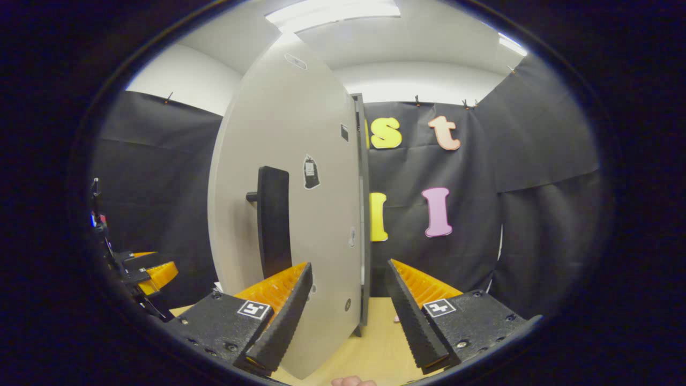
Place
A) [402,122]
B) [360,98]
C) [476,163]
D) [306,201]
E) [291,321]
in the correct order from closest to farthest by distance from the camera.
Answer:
[291,321] → [306,201] → [360,98] → [476,163] → [402,122]

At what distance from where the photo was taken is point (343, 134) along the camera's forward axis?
0.351m

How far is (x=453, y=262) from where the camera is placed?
74.5 cm

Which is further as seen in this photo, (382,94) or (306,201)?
(382,94)

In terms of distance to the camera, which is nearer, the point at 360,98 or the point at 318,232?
the point at 318,232

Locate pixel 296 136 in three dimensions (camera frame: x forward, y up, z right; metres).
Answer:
(0.210, 0.091, -0.064)

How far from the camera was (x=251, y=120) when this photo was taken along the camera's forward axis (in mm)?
142

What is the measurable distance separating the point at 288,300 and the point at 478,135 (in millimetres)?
1150

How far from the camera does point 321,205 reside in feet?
0.837

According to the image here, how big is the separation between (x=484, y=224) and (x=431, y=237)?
1.077 ft

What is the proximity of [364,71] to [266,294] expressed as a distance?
1.590 metres

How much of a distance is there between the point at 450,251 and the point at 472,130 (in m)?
0.801

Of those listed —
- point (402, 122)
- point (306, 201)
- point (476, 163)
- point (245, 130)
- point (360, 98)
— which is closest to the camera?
point (245, 130)

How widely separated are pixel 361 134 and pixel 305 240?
0.347 metres

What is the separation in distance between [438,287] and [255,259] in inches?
6.15

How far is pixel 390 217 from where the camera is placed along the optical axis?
875mm

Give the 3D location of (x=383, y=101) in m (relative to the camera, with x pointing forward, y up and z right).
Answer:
(0.969, 0.733, 0.266)

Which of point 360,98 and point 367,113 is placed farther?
point 367,113

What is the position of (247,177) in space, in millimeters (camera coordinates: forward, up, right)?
(141, 21, -91)

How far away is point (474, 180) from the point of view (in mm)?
728

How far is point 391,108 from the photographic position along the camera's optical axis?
93.7 cm

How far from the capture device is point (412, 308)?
0.074m

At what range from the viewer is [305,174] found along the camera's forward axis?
0.225 meters
